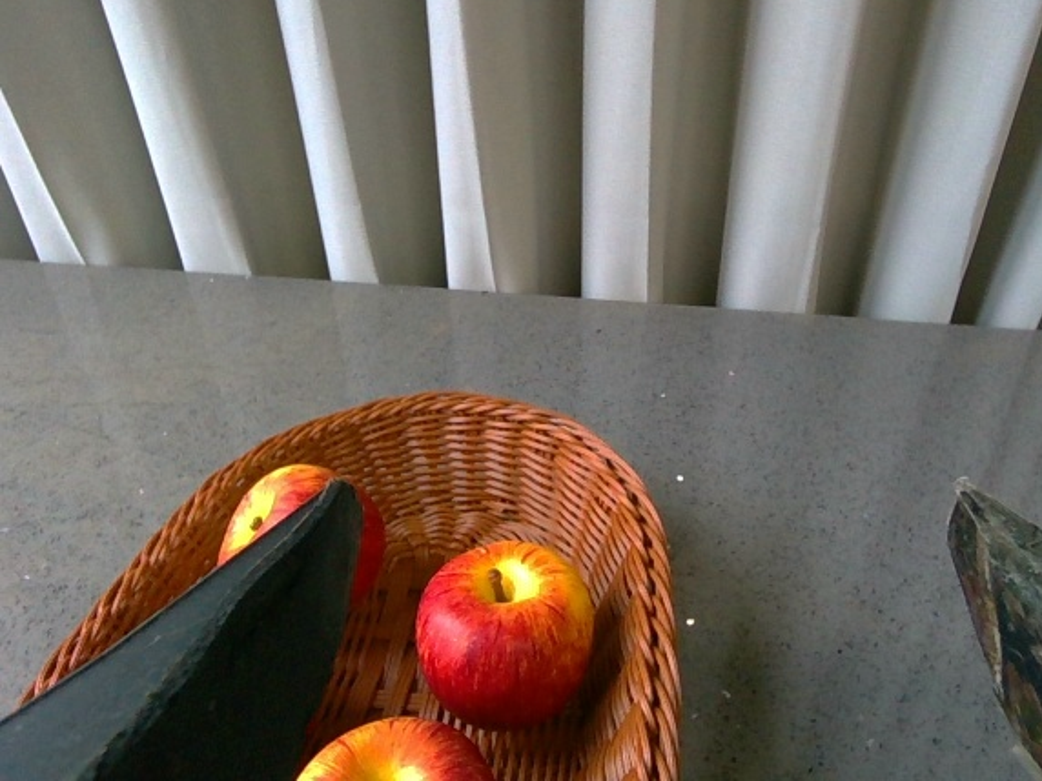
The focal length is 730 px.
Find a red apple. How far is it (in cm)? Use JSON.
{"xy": [503, 612], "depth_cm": 28.0}
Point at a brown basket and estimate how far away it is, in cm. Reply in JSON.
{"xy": [463, 470], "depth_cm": 43.2}
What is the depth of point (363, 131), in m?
0.631
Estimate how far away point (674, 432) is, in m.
0.522
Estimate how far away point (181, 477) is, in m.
0.479
